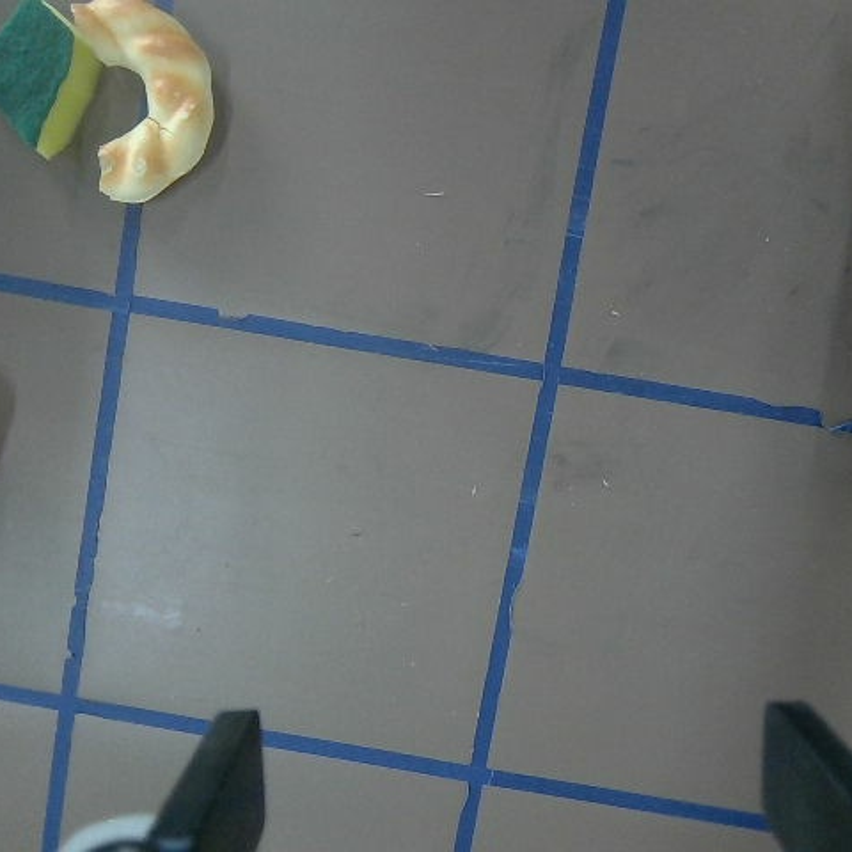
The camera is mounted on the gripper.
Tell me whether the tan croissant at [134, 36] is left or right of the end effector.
Left
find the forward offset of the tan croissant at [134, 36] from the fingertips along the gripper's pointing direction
0.292 m
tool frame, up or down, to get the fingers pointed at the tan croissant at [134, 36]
Up
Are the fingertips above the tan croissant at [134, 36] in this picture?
No
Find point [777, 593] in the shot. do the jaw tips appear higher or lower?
Lower
